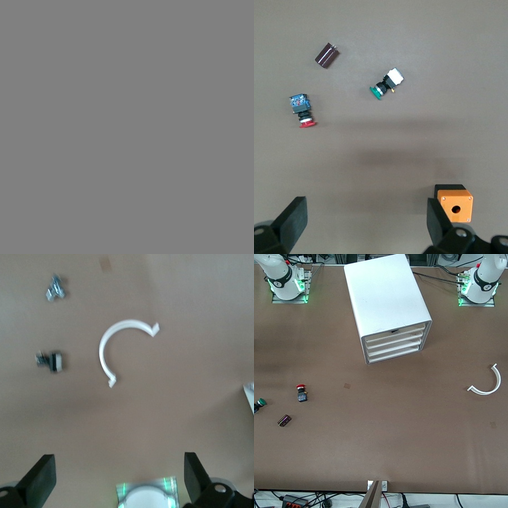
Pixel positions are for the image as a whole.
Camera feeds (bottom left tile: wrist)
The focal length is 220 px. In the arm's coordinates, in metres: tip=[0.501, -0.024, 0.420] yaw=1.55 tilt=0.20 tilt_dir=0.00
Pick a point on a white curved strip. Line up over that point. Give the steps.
White curved strip: at (106, 341)
Where the gripper would land: (129, 352)
Error right in the image ≈ -0.059 m
Error up in the image ≈ 0.030 m
Image right, in the arm's axes = (cos(yaw), sin(yaw)) = (cos(1.55), sin(1.55)) = (0.021, 1.000)
Image up, in the arm's axes = (-sin(yaw), cos(yaw)) = (-1.000, 0.021)
Move = error right × image right + error up × image up = -0.059 × (0.021, 1.000) + 0.030 × (-1.000, 0.021) = (-0.031, -0.058) m
Target = tip + move = (0.501, -0.024) + (-0.031, -0.058) = (0.470, -0.082) m
Distance to move = √((-0.031)² + (-0.058)²) = 0.066 m
Lined up to begin with (within 0.02 m)? 0.066 ≥ 0.02, so no
